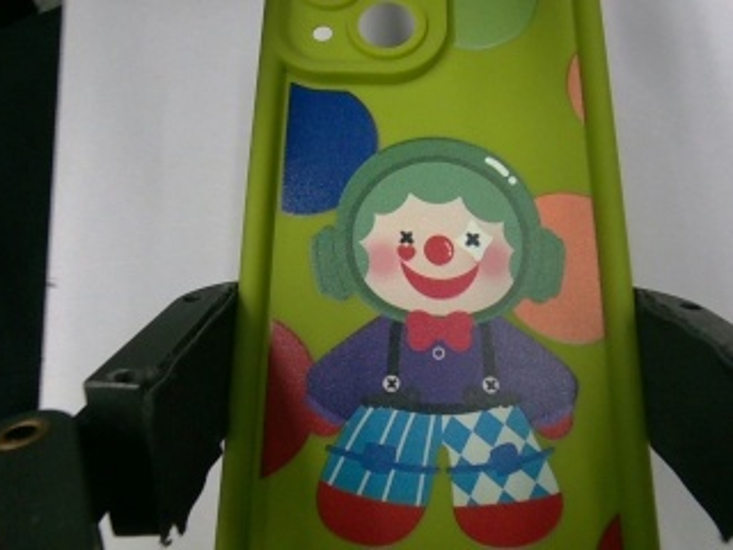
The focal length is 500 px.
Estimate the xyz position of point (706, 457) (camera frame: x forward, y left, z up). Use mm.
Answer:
(63, -44, -24)

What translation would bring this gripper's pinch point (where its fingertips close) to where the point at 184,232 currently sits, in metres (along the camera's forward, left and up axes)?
(0.062, 0.075, 0.021)

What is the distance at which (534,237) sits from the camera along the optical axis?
83mm

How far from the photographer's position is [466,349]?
78 millimetres

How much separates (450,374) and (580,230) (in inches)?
1.31

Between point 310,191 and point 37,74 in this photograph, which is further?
point 37,74

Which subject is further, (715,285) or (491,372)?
(715,285)

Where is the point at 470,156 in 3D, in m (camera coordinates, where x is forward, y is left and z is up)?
(0.087, -0.018, 0.021)

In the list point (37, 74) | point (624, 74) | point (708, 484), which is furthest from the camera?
point (37, 74)

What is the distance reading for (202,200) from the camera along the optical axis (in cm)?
17.7

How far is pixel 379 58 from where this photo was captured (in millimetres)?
92

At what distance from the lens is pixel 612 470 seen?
0.07 metres

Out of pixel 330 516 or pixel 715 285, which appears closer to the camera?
pixel 330 516

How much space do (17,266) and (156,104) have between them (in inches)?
4.45

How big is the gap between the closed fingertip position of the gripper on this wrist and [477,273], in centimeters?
3.2

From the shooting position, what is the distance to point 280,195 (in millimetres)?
88

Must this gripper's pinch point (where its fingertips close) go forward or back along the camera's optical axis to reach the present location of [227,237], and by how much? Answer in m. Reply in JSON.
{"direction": "forward", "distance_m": 0.060}

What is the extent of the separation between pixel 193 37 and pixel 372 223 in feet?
0.51

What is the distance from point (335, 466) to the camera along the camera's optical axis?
0.07 metres

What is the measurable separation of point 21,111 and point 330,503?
10.62 inches

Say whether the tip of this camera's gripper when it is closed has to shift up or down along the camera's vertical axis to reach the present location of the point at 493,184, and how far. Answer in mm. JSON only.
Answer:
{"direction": "up", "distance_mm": 22}

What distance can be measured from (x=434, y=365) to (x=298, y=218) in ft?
0.11

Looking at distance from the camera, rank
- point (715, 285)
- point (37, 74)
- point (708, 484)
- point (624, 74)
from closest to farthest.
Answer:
point (708, 484) → point (715, 285) → point (624, 74) → point (37, 74)

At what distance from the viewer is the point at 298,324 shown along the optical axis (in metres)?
0.08

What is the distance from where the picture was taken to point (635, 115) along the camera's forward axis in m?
0.17

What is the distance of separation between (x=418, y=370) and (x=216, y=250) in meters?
0.11

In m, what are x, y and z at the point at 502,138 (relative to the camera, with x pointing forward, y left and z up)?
(0.088, -0.024, 0.024)
